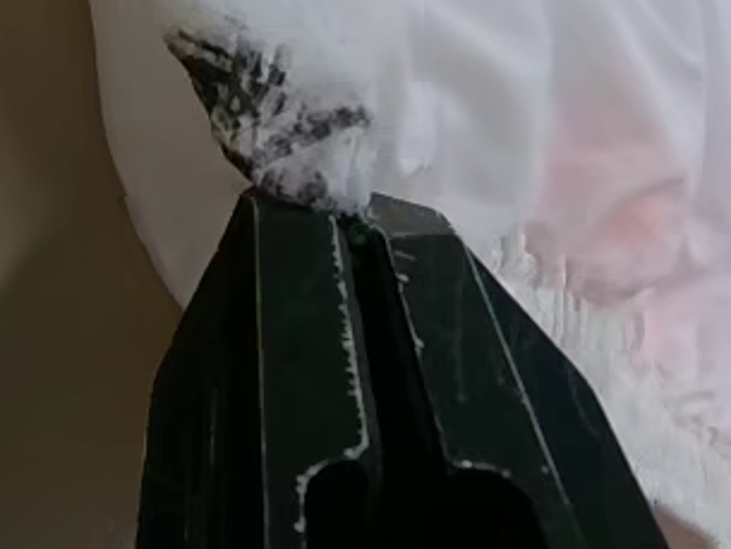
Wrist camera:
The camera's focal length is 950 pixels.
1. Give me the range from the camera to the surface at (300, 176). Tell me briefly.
That's 3.0 inches.
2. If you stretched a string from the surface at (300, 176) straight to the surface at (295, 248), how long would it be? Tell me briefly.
About 0.3 inches.
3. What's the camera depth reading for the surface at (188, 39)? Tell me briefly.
It's 2.9 inches away.
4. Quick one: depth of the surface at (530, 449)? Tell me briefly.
Looks like 2.5 inches.
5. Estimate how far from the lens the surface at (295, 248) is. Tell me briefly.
Depth: 2.9 inches.
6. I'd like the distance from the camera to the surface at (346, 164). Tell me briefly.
I'd say 3.1 inches.
